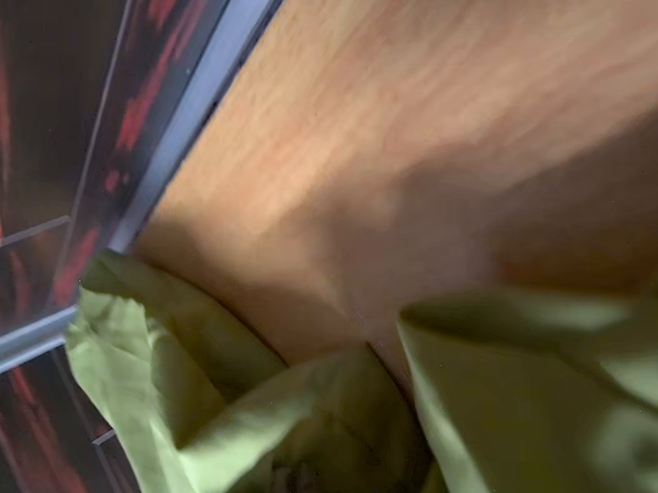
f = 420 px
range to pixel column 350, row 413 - 0.171 m.
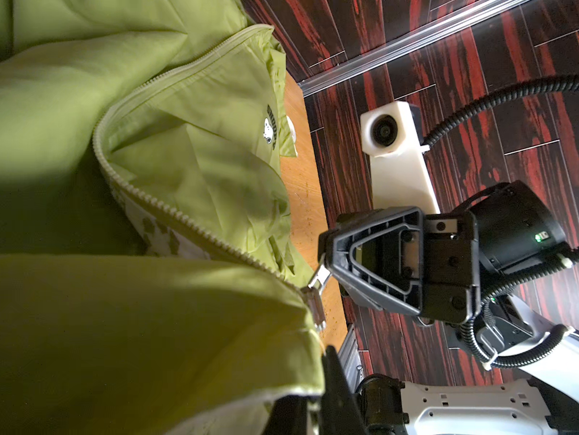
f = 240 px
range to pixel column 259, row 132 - 0.329 m.
